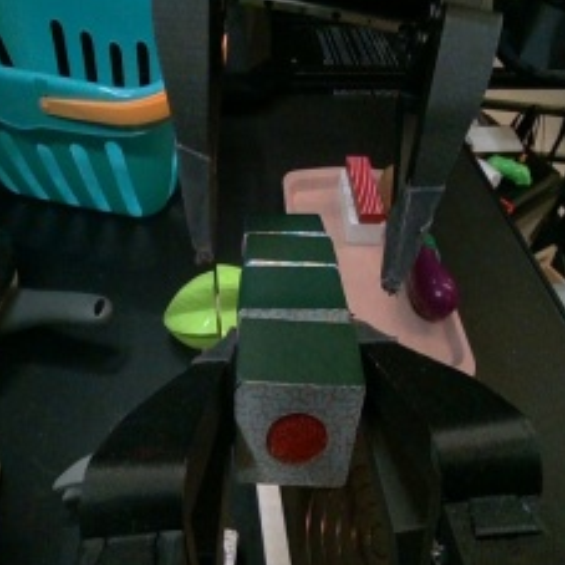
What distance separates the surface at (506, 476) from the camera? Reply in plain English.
Depth: 0.072 meters.
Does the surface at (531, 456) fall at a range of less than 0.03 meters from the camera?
No.
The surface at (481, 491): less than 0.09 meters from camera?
Yes.
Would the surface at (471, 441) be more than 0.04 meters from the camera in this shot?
Yes.
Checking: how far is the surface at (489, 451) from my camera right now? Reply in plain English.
Somewhere near 0.073 meters.
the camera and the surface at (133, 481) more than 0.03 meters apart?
Yes.
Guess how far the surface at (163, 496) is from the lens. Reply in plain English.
That's 0.069 meters.
